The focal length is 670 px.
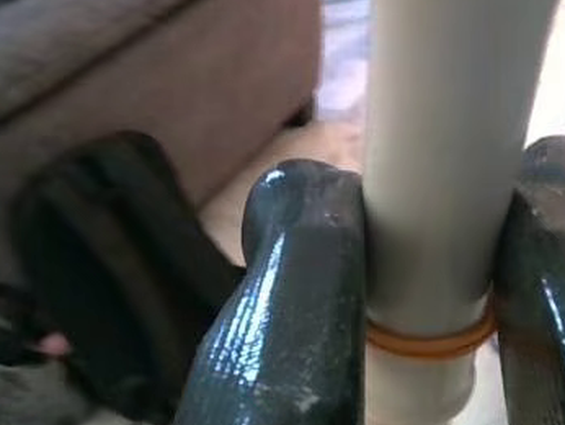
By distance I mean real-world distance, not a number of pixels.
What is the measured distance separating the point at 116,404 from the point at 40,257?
24.4cm

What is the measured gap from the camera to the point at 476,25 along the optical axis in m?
0.07

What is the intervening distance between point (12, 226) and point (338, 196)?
37.40 inches

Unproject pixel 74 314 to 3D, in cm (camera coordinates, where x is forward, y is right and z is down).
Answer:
(98.5, -28.5, 13.9)

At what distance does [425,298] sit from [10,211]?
3.102ft

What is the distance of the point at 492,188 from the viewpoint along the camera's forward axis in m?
0.08

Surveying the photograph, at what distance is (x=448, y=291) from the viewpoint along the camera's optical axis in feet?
0.29

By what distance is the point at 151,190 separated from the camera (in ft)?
3.38

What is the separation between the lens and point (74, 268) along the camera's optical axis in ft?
3.18

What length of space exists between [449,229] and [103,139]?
3.261 ft

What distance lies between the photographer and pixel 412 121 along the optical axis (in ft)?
0.25

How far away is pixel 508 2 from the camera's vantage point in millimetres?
64

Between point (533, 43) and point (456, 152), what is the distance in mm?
16

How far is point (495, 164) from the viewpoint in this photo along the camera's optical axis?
77mm

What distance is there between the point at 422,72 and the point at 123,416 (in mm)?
1051

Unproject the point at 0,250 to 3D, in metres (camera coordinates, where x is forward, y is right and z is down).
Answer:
(1.000, -0.390, 0.050)

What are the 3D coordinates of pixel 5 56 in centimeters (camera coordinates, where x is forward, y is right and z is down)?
(93.0, -36.6, -21.1)

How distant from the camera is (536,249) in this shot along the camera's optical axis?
0.07m

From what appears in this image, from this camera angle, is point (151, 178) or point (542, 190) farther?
point (151, 178)
